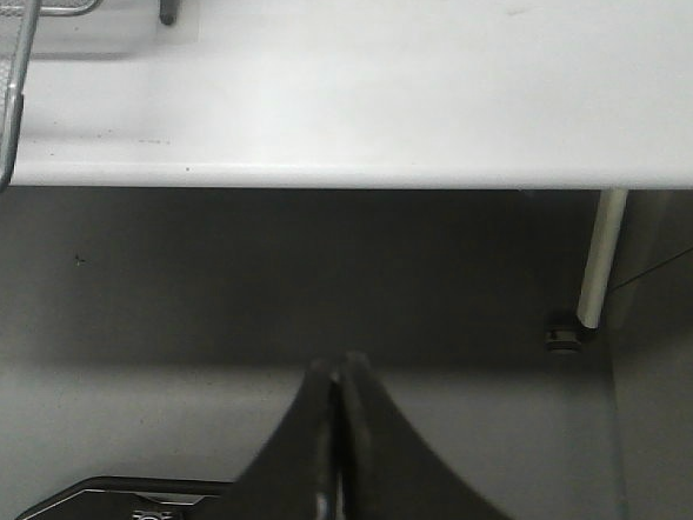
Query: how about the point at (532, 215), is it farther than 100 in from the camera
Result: no
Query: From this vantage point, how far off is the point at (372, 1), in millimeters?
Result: 409 mm
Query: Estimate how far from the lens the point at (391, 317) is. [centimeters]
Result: 108.2 cm
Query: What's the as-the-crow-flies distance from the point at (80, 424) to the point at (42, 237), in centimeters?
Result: 36.7 cm
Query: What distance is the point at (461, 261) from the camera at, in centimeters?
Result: 110.1 cm
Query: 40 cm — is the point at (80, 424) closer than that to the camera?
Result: no
